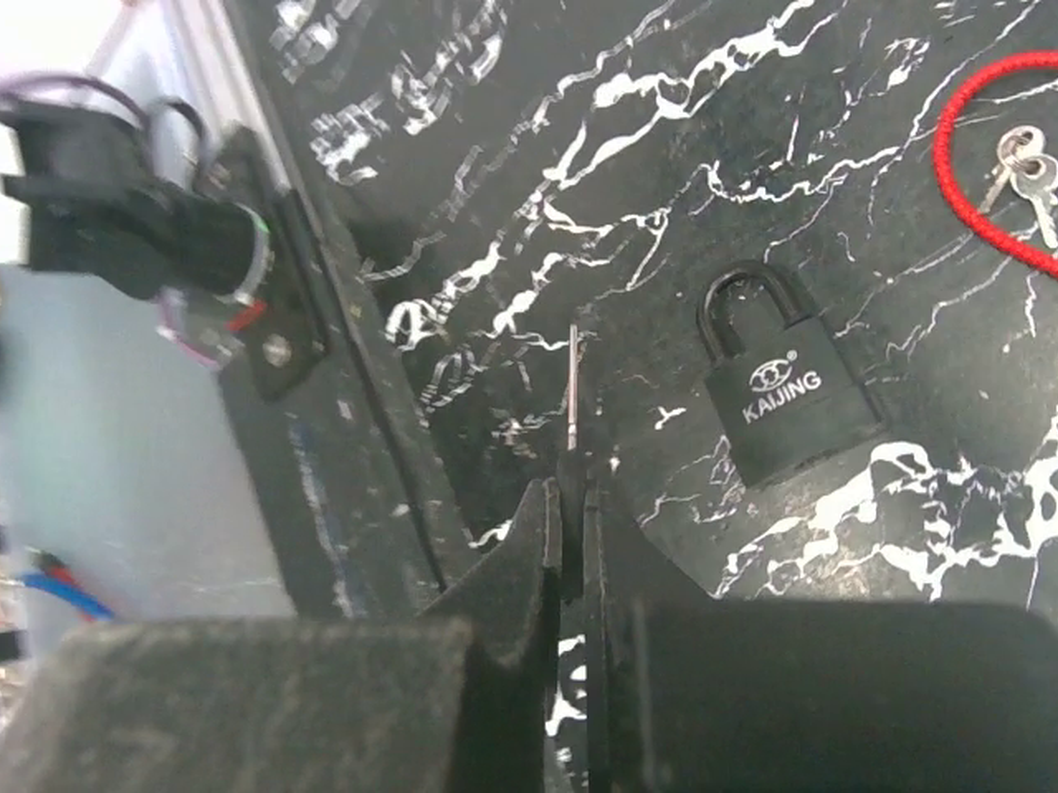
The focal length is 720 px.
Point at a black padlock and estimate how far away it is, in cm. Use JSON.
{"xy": [794, 405], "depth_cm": 26.4}
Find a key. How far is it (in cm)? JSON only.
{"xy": [1037, 177], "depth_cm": 24.7}
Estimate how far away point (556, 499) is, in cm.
13.1
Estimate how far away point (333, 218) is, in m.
0.45
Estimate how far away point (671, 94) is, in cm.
32.8
